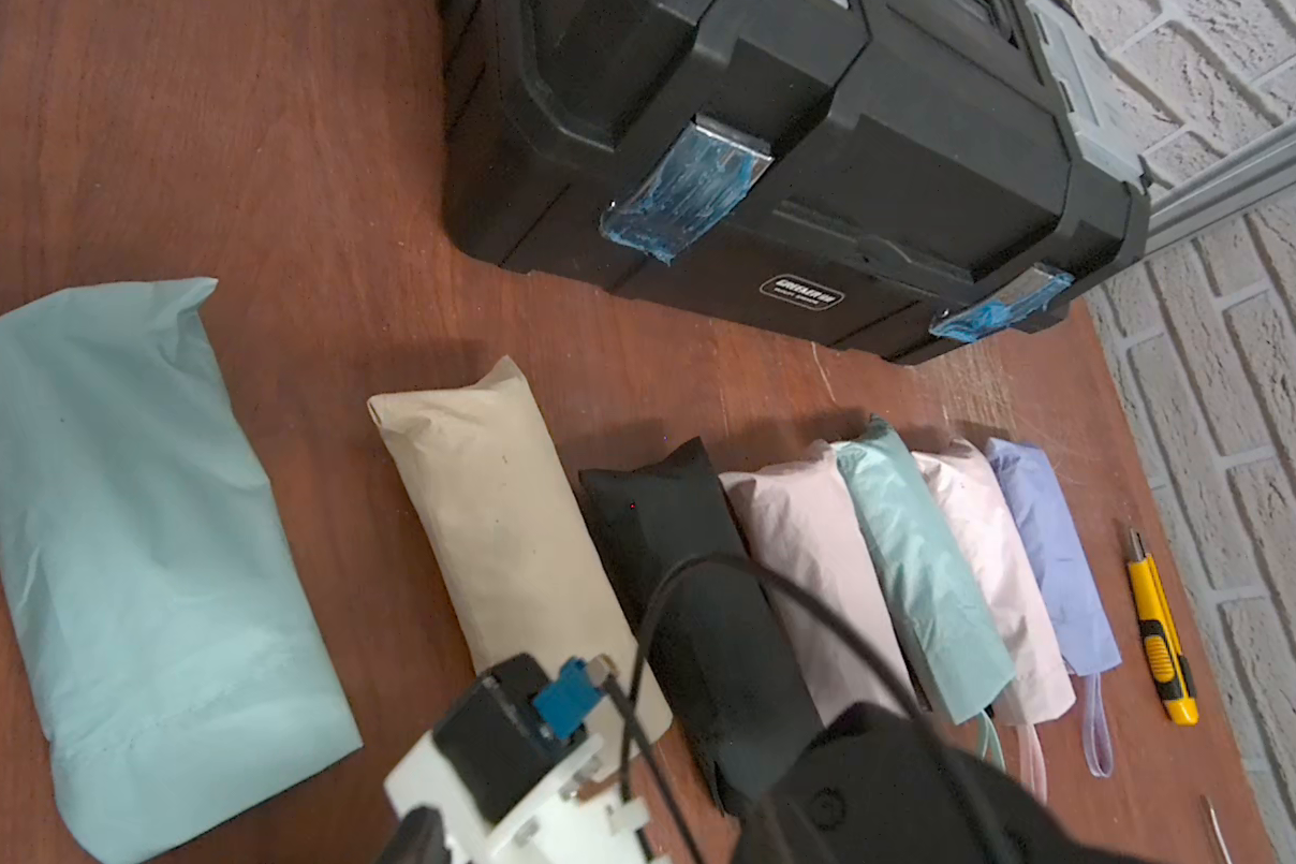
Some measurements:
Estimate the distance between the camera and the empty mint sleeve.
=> 23.2 cm
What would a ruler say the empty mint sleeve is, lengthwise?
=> 17.1 cm
